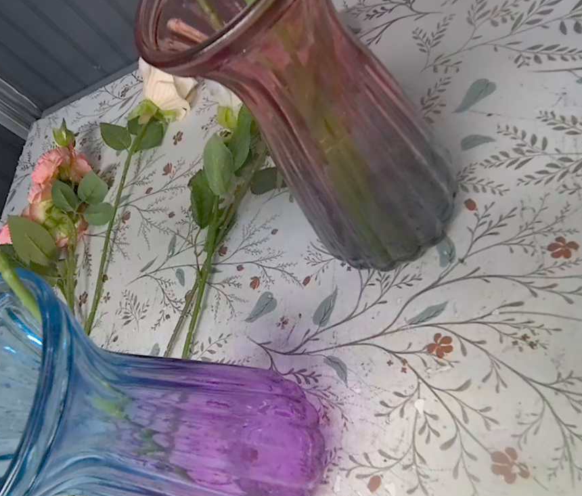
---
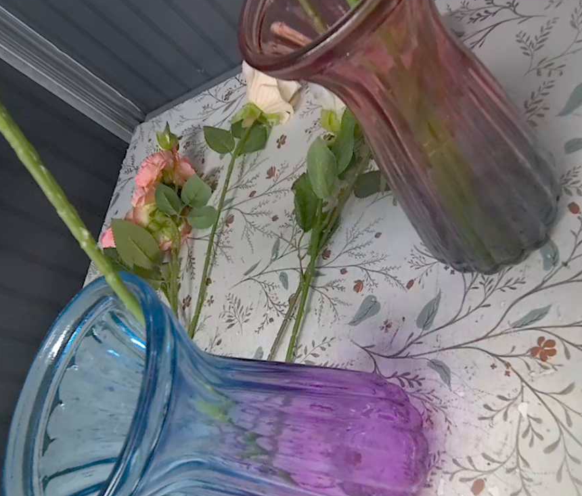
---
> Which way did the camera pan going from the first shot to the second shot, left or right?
left
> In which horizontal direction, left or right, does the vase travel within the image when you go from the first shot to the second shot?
right
